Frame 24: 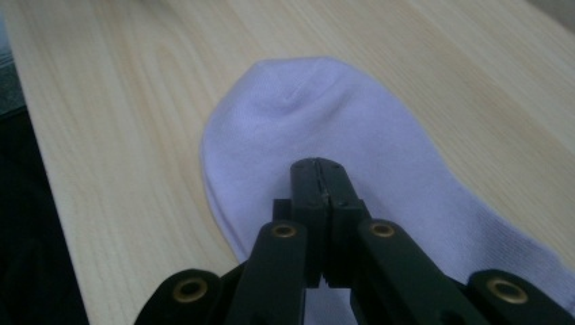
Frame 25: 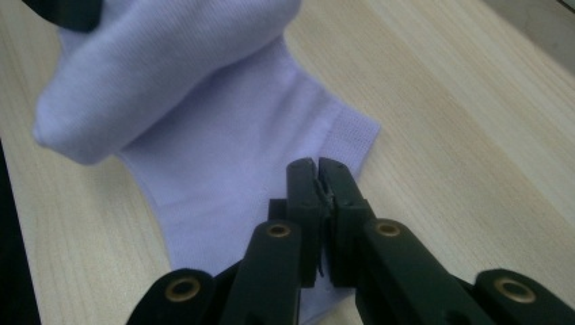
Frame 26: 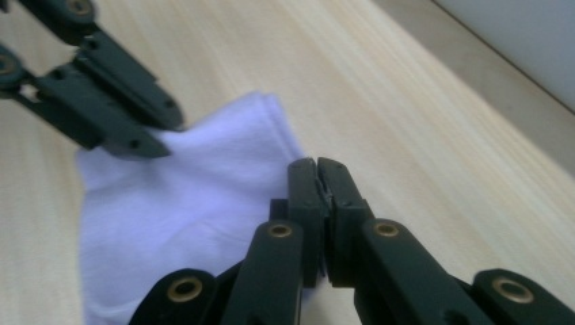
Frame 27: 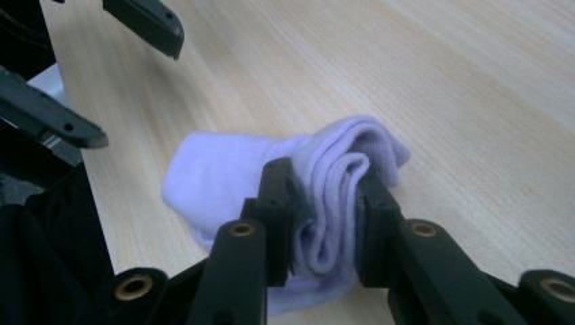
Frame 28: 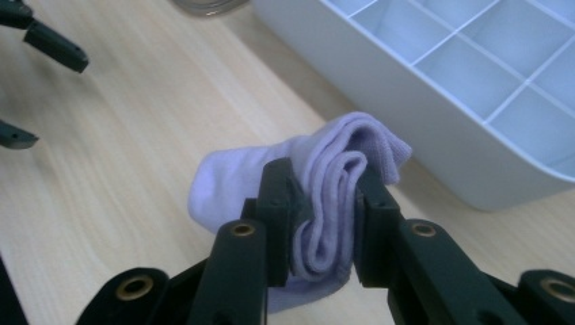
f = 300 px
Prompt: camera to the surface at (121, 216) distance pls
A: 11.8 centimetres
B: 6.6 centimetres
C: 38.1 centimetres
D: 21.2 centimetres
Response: D

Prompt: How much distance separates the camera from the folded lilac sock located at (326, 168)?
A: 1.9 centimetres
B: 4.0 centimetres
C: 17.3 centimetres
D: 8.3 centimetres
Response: D

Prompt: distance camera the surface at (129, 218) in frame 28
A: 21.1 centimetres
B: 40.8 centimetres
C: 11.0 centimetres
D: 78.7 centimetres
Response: A

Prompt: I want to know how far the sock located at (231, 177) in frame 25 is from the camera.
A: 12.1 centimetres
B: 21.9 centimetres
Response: A

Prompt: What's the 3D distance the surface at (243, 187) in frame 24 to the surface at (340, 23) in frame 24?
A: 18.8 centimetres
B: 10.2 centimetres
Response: B

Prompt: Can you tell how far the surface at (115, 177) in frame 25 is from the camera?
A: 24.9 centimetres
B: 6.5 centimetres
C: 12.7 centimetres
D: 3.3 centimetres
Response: C

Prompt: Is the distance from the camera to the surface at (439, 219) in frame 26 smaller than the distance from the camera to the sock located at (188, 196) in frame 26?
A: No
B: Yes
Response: A

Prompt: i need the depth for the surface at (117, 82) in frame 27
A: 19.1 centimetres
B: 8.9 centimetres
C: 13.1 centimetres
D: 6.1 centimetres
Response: A

